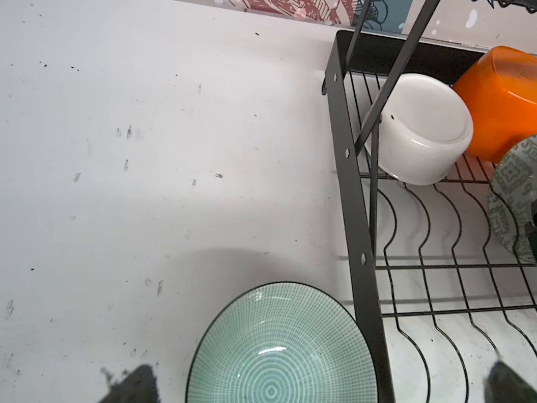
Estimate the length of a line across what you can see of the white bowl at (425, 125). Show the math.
Physical size ≈ 10.8 cm
Edge pixels: (398, 178), (447, 85)
Size in pixels = sqrt((447 - 398)^2 + (178 - 85)^2) = 105 px
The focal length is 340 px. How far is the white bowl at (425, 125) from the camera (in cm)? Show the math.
Depth = focal length * physical size / size in pixels = 340 * 10.8 / 105 = 35.0 cm
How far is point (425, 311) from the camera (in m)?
0.297
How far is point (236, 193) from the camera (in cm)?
33.3
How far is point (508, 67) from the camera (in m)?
0.367
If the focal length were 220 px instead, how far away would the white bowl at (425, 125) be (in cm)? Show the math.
Depth = focal length * physical size / size in pixels = 220 * 10.8 / 105 = 22.6 cm
